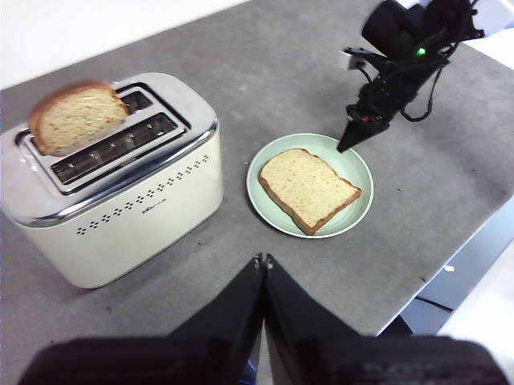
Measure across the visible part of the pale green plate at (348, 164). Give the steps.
Actual span ~ 21.0 cm
Edge pixels: (246, 185), (373, 185)
Span in pixels = 373 - 246 = 127 px
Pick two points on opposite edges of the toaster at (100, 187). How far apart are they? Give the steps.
Actual span ~ 23.1 cm
Edge pixels: (17, 225), (218, 134)
Span in pixels = sqrt((218 - 17)**2 + (225 - 134)**2) = 221 px
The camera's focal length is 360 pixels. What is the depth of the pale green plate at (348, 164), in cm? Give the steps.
Depth = focal length * actual span / span in pixels = 360 * 21.0 / 127 = 59.5 cm
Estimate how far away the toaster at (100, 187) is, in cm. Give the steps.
Depth = focal length * actual span / span in pixels = 360 * 23.1 / 221 = 37.6 cm
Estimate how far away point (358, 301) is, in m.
0.502
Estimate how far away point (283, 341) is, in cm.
8.5
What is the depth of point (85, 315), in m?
0.477
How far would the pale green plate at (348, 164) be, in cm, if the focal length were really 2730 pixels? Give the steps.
Depth = focal length * actual span / span in pixels = 2730 * 21.0 / 127 = 451.4 cm
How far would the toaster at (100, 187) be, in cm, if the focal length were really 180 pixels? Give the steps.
Depth = focal length * actual span / span in pixels = 180 * 23.1 / 221 = 18.8 cm
